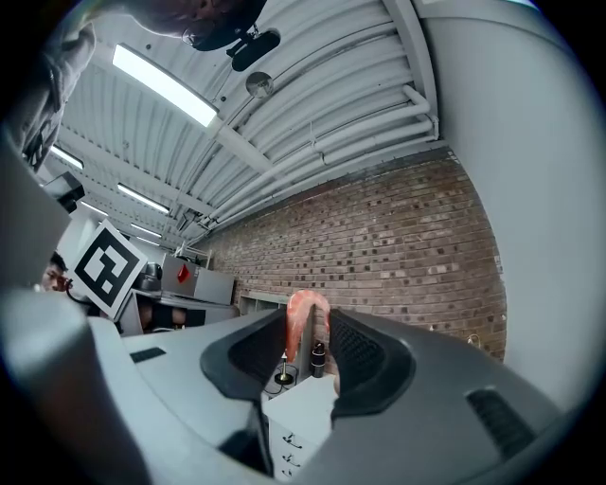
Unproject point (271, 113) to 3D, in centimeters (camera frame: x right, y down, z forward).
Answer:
(-34.7, -123.2, 109.0)

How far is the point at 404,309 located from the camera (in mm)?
750

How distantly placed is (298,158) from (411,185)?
3.245ft

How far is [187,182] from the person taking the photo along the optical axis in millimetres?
1965

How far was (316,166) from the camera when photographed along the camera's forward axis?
1267 millimetres

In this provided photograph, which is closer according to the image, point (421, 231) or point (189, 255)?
point (421, 231)

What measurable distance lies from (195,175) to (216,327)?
8.952 ft

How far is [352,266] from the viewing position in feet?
3.425

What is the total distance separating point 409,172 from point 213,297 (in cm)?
243.0

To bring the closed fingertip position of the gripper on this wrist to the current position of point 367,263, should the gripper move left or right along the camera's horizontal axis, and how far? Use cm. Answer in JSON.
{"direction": "right", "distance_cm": 44.3}

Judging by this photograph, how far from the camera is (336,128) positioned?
3.857 feet

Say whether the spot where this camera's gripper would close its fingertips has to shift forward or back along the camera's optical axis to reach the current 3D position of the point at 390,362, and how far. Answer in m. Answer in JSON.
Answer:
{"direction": "back", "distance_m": 0.061}

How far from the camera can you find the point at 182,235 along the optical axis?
11.541ft

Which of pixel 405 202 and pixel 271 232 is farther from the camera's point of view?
pixel 271 232

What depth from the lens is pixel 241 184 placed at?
2045mm

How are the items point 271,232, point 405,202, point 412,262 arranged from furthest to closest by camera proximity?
point 271,232, point 405,202, point 412,262

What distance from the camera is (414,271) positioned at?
79.0 cm

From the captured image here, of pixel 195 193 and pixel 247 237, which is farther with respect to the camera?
pixel 195 193

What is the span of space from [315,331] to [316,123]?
1.870 meters

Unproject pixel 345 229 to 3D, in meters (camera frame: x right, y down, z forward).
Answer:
(0.317, -0.097, 1.182)

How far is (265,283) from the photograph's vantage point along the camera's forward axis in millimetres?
1518

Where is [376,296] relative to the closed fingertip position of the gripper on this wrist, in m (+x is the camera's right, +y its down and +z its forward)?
(0.471, 0.316, 0.772)

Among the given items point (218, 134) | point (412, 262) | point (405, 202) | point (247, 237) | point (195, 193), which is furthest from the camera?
point (195, 193)

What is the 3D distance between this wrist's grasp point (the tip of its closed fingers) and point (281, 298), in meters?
1.141

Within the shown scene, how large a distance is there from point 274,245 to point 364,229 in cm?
100.7

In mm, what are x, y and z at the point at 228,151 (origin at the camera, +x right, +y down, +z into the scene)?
(-986, -1131, 1497)

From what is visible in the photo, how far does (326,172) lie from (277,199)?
808mm
